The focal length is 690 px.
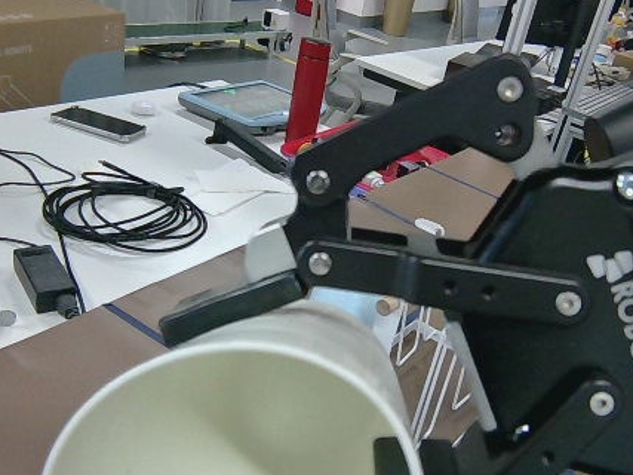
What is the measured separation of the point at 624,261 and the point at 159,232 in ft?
3.060

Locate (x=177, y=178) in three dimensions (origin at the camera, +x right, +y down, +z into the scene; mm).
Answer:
(-240, -101, 1212)

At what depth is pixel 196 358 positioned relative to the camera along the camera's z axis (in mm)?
197

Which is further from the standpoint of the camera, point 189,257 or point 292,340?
point 189,257

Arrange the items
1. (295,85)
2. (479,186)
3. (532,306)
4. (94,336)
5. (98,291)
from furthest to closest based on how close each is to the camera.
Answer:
(295,85)
(479,186)
(98,291)
(94,336)
(532,306)

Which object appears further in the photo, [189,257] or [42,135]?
[42,135]

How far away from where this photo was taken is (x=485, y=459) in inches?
6.62

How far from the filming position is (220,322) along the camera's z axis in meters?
0.166

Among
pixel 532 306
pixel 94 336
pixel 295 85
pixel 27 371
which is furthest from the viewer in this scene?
pixel 295 85

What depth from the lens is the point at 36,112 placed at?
1.362m

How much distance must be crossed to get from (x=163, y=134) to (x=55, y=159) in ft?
0.788

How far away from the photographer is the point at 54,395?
622mm

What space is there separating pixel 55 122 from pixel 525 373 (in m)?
1.314

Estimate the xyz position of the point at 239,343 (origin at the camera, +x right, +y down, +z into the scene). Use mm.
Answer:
(-16, 22, 148)

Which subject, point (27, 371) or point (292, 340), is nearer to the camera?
point (292, 340)

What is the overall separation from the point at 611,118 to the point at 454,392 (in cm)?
53.3

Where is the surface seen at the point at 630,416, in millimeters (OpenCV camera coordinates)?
(75, 43, 158)

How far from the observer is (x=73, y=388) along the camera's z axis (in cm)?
63.3

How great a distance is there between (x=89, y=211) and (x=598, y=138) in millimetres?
933

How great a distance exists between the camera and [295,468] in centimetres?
20.6

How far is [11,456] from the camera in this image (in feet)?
1.831

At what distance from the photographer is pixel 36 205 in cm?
105.1

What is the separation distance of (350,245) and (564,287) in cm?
4.9
